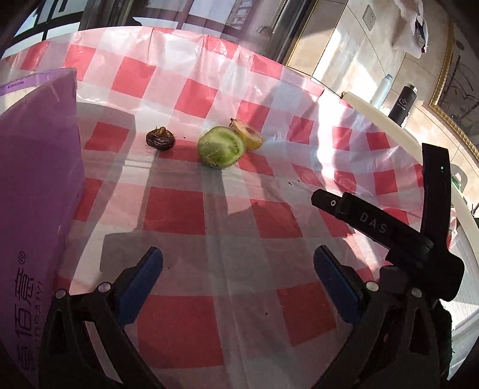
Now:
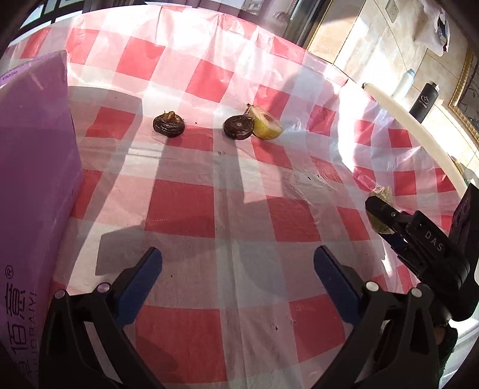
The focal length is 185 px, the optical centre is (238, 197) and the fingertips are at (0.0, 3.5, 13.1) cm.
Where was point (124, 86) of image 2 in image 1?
[119, 103]
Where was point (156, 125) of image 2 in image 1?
[149, 139]
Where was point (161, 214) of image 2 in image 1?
[157, 216]
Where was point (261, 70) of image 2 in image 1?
[243, 86]
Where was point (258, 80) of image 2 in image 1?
[240, 96]
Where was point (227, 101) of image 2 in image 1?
[212, 117]
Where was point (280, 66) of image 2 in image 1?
[260, 82]
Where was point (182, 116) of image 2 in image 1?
[172, 131]
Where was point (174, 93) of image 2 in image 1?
[165, 110]
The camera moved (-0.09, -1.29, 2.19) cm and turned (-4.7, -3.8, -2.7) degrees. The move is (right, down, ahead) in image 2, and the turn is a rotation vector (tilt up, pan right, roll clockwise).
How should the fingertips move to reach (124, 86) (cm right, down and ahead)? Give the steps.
Same point in image 1: (119, 103)
Lens distortion: large, but it mostly cancels out here
Without the rotation = (119, 103) rotated by (4.7, 3.8, 2.7) degrees = (135, 82)
Parallax in x = 135 - 124 = 11 px
Pixels from centre = 135 - 238 = -103 px
Depth = (focal length * move right - pixels from centre * move ahead) / parallax = (185 * (-0.09) - (-103) * 2.19) / 11 = (-16.65 - (-225.57)) / 11 = 208.92 / 11 = 19.0 cm
Right of the camera ~ -16.1 cm
Down from the camera ~ -15.7 cm
From the fingertips = (right, down, depth) - fingertips = (-16.1, -15.7, 19.0) - (0.0, 3.5, 13.1) = (-16.1, -19.2, 5.9) cm
If I closed now, would that point be between the fingertips? no
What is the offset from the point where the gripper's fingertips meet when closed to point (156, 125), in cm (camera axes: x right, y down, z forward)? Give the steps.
Same point in image 1: (149, 139)
Lens distortion: too large to triangulate
Depth ~ 19.5 cm
Right of the camera ~ -9.8 cm
Down from the camera ~ -8.6 cm
From the fingertips = (right, down, depth) - fingertips = (-9.8, -8.6, 19.5) - (0.0, 3.5, 13.1) = (-9.8, -12.1, 6.4) cm
If I closed now, would that point be between the fingertips? no
